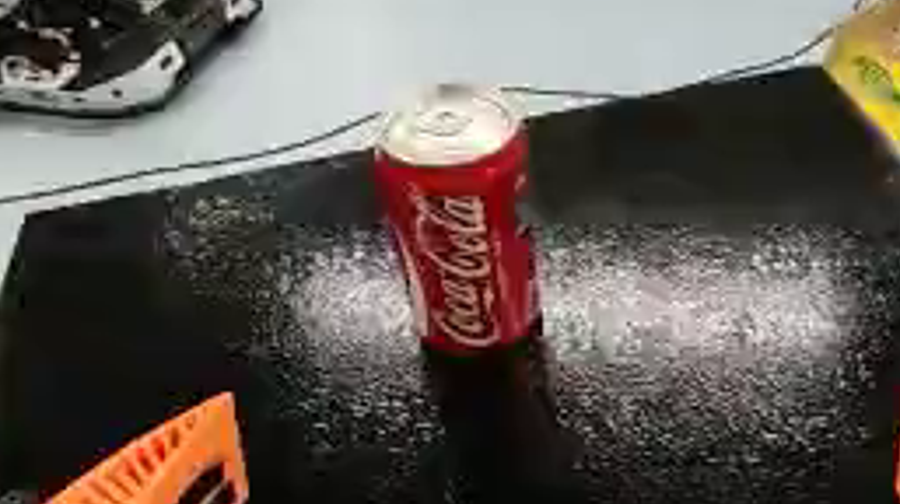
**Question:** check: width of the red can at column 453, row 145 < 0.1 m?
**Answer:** yes

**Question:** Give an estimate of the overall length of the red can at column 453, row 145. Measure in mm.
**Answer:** around 109 mm

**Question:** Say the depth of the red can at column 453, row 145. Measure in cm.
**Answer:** around 29.7 cm

